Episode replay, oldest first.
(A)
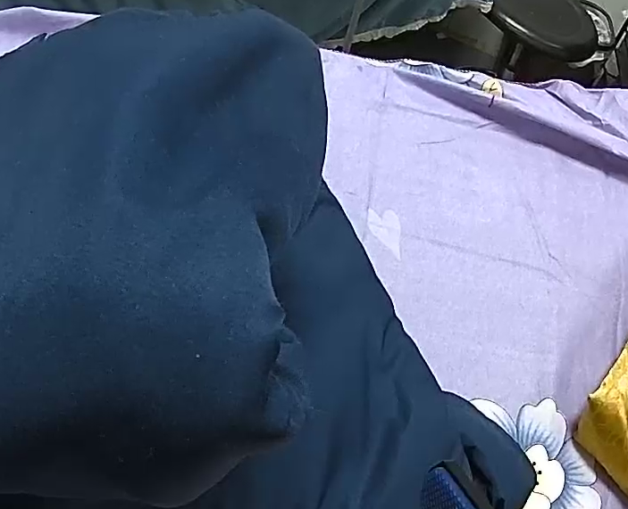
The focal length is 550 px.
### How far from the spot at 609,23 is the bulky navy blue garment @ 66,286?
176.4 cm

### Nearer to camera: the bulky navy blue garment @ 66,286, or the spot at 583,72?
The bulky navy blue garment @ 66,286

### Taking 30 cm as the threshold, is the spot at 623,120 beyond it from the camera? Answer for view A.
Yep

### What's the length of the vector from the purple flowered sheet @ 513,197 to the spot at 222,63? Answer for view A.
43.9 cm

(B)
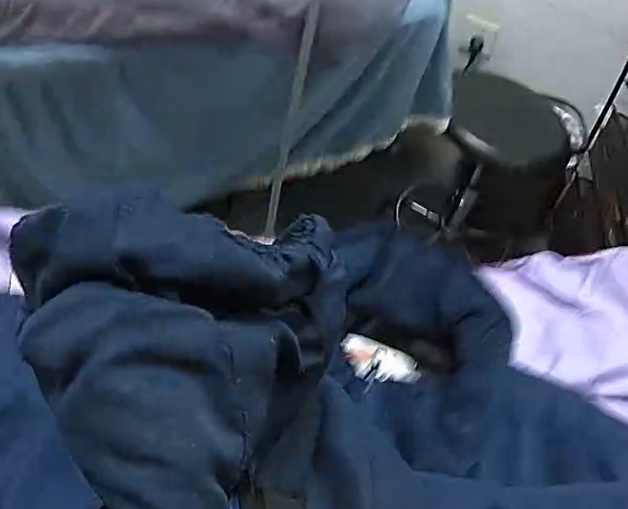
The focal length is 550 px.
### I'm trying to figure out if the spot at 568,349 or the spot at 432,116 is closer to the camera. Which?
The spot at 568,349

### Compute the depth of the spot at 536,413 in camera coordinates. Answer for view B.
32.4 cm

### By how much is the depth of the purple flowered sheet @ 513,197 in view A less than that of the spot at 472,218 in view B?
81.7 cm

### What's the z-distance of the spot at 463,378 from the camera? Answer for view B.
33.4 cm

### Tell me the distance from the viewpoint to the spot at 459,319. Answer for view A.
46.4 cm

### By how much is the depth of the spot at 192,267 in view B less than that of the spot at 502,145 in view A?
46.5 cm

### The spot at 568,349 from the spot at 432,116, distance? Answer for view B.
64.6 cm

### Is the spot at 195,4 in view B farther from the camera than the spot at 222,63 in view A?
Yep

